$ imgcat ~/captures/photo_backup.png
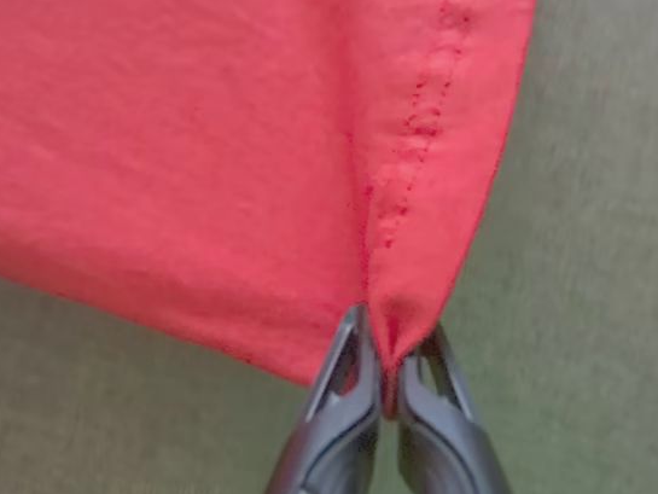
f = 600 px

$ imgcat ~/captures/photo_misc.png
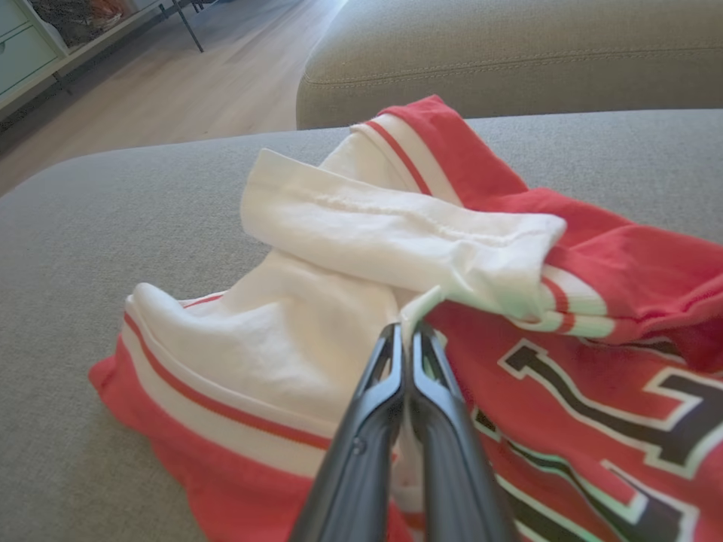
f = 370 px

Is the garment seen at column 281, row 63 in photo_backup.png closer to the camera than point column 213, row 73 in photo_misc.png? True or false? True.
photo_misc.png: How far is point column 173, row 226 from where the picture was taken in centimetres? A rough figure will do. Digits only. 25
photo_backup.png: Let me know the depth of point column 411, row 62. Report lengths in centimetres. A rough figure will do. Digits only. 14
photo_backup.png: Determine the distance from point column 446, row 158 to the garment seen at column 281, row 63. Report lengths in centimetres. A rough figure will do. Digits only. 5
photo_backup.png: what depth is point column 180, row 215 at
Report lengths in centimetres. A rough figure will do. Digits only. 14
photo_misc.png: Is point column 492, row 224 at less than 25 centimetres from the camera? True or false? True.
